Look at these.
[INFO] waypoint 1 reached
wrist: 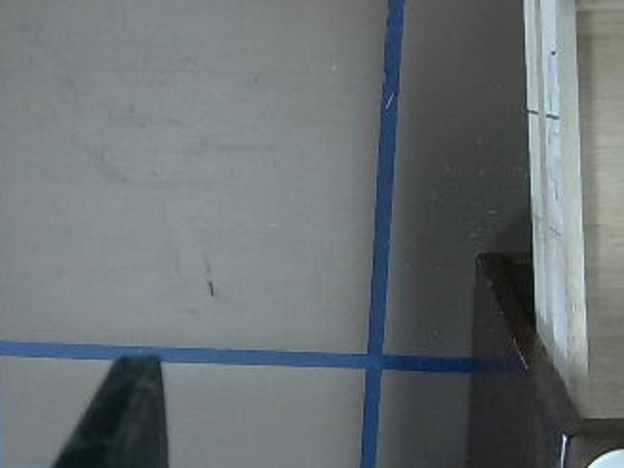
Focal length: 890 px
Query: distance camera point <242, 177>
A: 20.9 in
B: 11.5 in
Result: A
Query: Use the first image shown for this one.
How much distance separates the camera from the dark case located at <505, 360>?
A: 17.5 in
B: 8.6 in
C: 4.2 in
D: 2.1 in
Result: A
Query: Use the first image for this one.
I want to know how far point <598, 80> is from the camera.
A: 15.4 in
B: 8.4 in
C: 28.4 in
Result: A
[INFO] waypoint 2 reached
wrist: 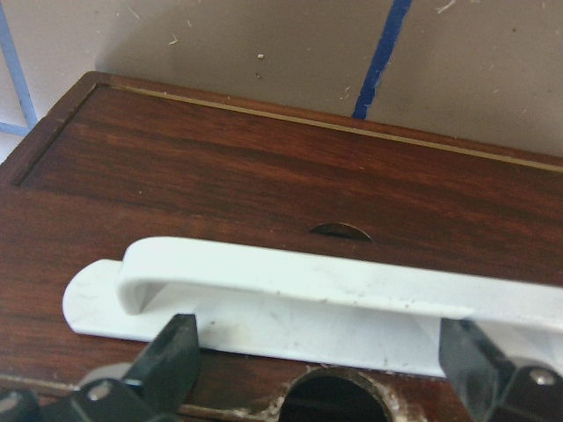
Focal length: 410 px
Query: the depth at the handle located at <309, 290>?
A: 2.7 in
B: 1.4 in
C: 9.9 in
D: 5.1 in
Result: D
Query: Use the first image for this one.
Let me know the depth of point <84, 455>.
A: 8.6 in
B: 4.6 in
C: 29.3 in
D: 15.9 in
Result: B
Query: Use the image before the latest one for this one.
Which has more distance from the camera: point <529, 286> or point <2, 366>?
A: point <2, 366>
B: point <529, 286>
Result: A
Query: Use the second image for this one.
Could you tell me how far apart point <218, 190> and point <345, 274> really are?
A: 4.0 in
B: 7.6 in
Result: A
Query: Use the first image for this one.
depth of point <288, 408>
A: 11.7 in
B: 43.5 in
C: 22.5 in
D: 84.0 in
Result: C
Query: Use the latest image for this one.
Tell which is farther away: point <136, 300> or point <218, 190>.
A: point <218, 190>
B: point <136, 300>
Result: A
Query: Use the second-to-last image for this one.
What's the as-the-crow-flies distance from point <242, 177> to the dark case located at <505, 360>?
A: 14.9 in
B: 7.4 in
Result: B
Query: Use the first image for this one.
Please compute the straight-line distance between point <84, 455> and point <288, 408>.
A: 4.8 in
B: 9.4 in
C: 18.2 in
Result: C
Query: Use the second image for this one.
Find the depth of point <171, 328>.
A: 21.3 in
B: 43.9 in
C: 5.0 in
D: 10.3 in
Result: C
